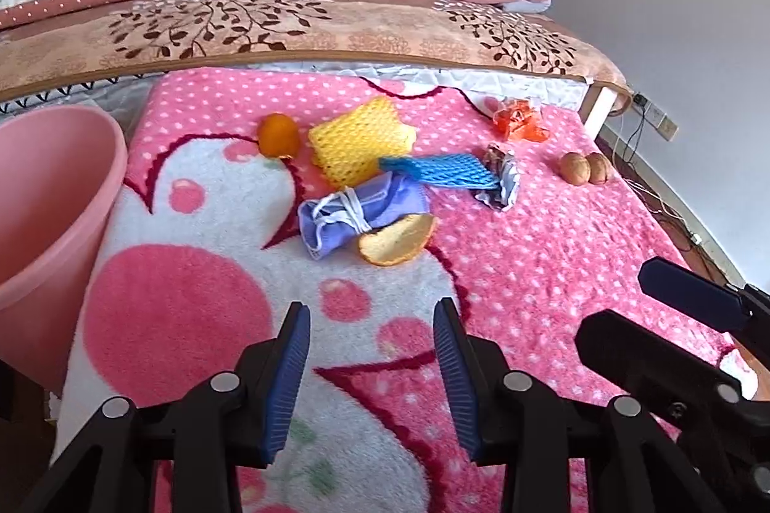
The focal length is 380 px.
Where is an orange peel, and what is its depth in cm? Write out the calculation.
Pixel: (398, 242)
Edge pixels: (391, 223), (408, 261)
Size in the image = √((408 - 391)² + (261 - 223)²) = 42 px
Physical size ≈ 2.8 cm
Depth = focal length × physical size / size in the image = 380 × 2.8 / 42 = 25.3 cm
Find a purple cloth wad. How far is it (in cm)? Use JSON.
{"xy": [364, 214], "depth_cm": 24.6}
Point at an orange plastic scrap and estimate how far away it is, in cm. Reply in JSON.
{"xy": [518, 120], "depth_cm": 37.0}
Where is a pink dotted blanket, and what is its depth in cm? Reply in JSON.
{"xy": [524, 251], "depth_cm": 27.6}
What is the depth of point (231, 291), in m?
0.205
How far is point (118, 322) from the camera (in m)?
0.165
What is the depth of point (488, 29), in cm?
68.7
